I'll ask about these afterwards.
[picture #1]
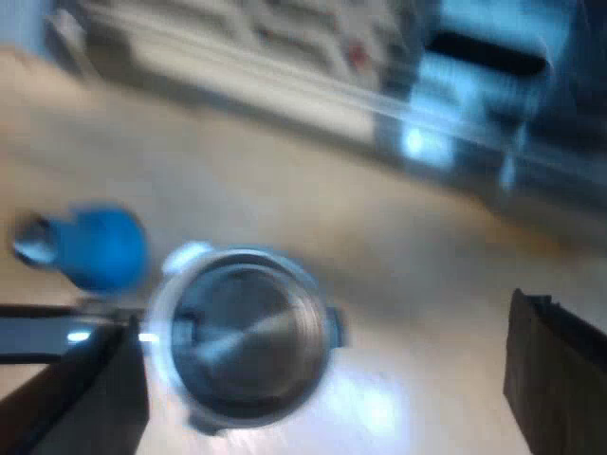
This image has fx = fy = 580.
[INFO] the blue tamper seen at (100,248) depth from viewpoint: 12.0 inches
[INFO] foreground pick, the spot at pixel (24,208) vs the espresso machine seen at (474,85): the espresso machine seen at (474,85)
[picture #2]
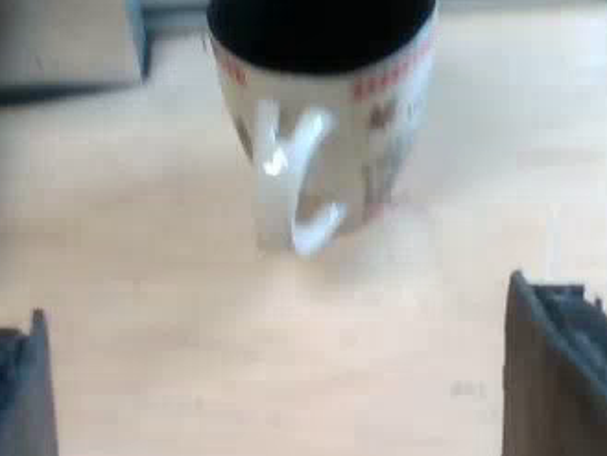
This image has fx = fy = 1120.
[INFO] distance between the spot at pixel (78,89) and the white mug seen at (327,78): 7.5 inches
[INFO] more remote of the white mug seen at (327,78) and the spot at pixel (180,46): the spot at pixel (180,46)
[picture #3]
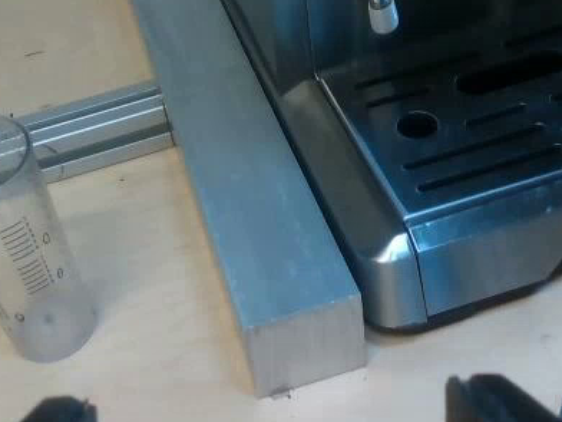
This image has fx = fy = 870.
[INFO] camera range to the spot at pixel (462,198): 14.7 inches
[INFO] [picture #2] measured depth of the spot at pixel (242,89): 15.3 inches
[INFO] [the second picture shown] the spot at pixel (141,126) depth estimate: 20.0 inches
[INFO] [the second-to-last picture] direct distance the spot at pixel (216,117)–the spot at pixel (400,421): 6.9 inches
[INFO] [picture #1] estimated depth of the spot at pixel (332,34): 10.7 inches
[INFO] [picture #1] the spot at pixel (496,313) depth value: 12.0 inches
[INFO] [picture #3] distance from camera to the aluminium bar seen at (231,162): 16.6 inches
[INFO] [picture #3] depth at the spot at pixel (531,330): 15.4 inches
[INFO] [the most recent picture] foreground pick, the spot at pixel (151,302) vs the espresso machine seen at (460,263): the espresso machine seen at (460,263)
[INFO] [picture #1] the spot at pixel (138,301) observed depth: 13.3 inches
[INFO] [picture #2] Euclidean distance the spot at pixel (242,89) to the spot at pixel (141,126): 5.1 inches
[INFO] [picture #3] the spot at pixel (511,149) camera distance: 15.4 inches
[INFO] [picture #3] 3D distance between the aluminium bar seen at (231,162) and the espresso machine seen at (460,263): 4.8 inches
